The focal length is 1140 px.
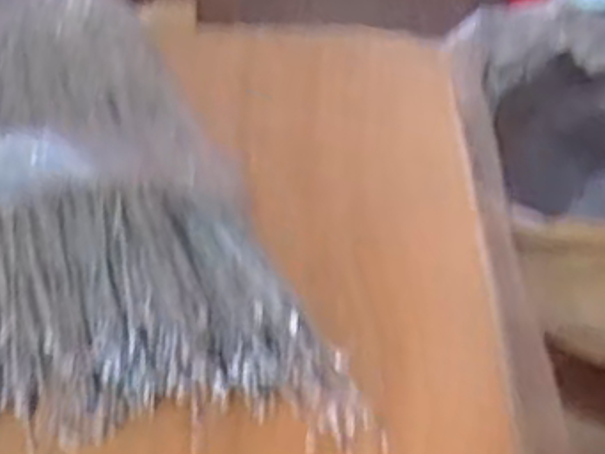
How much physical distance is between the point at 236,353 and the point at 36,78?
0.465 ft

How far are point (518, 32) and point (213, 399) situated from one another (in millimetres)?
403

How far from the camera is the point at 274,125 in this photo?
43.3 centimetres

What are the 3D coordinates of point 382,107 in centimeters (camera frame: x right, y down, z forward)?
(3.1, -4.7, 44.4)

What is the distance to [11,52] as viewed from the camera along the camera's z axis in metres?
0.418

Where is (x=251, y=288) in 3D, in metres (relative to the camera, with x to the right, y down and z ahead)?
(-0.016, 0.019, 0.348)

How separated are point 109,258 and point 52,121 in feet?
0.218

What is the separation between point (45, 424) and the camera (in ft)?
1.070

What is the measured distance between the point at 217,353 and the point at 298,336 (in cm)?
2.5

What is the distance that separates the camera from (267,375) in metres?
0.335

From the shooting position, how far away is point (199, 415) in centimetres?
32.9

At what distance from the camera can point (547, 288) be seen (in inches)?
18.99

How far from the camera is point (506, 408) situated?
13.77 inches

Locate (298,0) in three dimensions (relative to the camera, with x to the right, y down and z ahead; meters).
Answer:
(-0.006, -0.353, 1.767)

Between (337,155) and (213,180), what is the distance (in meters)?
0.057

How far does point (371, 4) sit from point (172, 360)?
5.022 ft

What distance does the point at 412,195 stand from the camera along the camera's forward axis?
412mm

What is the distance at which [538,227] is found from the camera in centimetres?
49.0
